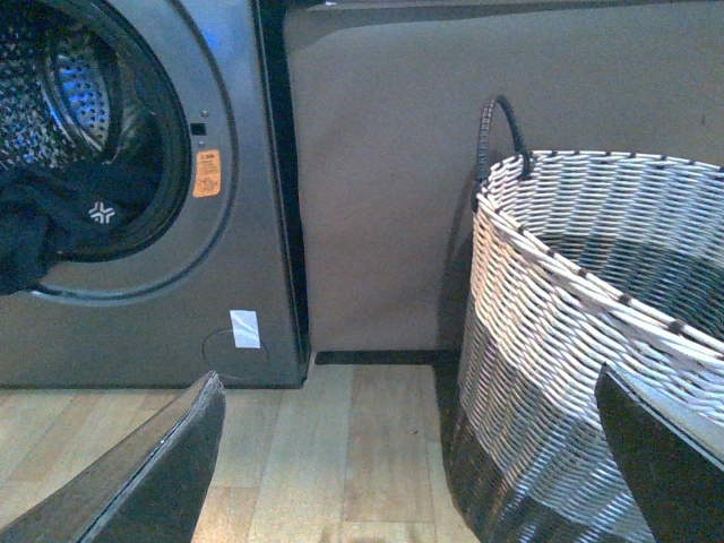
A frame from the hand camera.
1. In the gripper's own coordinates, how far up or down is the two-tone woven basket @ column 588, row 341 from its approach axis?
down: 14.5 centimeters
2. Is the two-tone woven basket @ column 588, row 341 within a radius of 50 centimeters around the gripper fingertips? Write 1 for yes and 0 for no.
1
